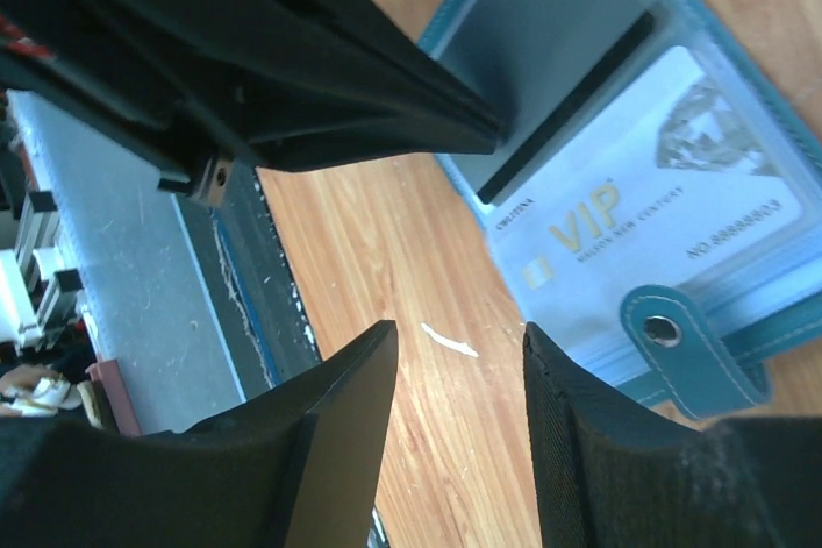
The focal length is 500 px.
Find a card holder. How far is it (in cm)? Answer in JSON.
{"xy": [694, 246], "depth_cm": 13.5}
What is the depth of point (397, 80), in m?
0.14
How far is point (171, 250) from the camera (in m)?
0.41
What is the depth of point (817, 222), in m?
0.12
